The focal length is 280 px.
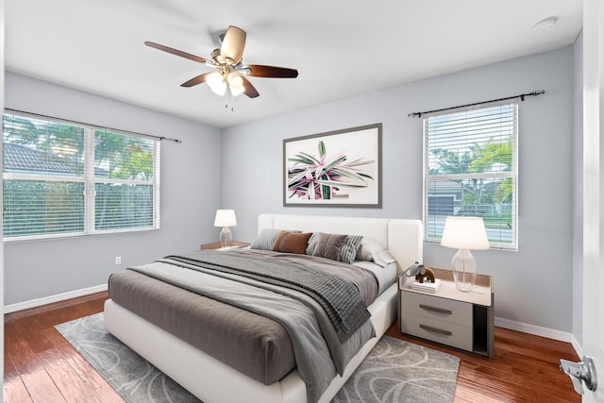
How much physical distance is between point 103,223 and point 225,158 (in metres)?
2.23

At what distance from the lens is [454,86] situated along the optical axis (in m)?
3.04

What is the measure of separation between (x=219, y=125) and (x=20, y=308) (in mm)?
3655

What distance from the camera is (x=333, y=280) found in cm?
223

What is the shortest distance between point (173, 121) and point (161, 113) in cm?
20

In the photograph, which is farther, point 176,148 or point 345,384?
point 176,148

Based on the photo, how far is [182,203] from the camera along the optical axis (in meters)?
4.72

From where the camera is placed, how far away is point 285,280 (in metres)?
2.19

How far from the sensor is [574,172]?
2.44 meters

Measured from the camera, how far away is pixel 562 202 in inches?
99.2

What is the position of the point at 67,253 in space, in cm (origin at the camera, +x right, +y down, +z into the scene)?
(-292, 65, 350)

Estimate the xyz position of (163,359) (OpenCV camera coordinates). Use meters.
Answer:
(-0.97, 1.10, 1.96)

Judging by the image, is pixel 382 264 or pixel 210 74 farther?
pixel 382 264

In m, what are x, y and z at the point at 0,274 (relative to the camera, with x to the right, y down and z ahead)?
(-0.51, 0.12, 0.48)

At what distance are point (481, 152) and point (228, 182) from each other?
13.0 feet

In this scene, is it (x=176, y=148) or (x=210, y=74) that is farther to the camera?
(x=176, y=148)

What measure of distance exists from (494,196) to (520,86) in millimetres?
1079

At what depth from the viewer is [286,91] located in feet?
11.5

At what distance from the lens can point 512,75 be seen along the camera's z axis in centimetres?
274

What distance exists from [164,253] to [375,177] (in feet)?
11.3

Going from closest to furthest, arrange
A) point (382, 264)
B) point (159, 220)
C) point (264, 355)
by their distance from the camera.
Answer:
point (264, 355) → point (382, 264) → point (159, 220)

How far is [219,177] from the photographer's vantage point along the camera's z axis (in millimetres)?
5332

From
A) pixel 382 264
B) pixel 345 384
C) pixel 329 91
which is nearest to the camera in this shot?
pixel 345 384
